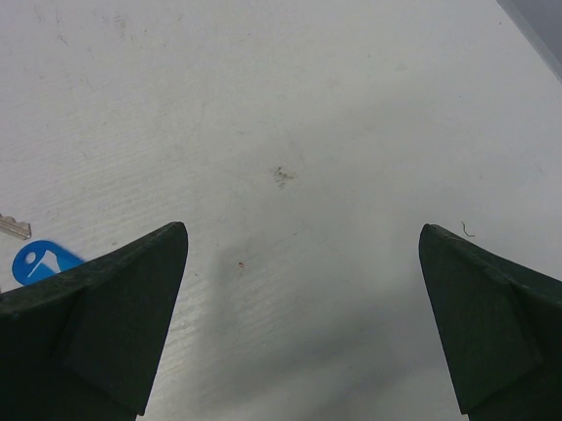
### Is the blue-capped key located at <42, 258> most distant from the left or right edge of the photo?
right

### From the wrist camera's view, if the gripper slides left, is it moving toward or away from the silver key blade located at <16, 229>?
toward

